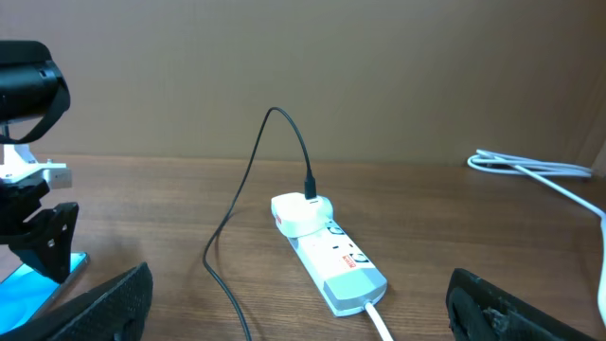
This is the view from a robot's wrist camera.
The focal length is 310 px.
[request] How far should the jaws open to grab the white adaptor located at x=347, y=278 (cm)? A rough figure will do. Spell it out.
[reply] seven centimetres
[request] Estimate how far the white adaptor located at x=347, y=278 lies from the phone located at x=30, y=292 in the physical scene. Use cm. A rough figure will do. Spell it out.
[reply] thirty-three centimetres
